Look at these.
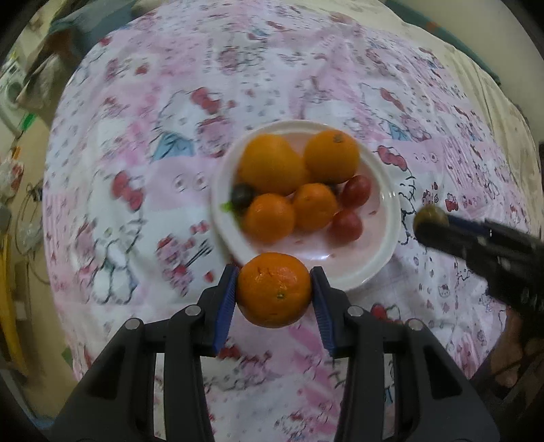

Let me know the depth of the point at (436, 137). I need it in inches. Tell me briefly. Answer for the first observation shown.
10.3 inches, roughly.
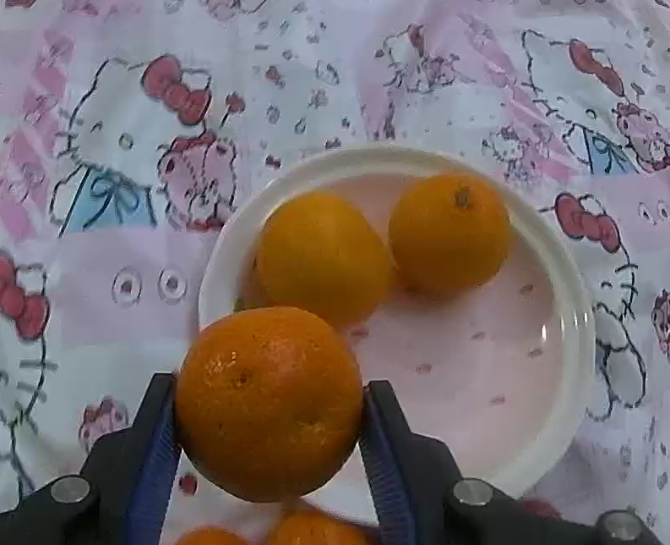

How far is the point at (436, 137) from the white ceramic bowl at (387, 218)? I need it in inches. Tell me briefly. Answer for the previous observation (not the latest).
Approximately 8.7 inches.
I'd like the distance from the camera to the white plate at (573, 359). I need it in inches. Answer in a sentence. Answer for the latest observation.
It's 9.7 inches away.
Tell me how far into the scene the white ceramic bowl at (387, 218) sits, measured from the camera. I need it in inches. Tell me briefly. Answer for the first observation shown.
Roughly 8.1 inches.
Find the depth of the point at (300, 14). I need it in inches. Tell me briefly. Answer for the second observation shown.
Maybe 12.8 inches.
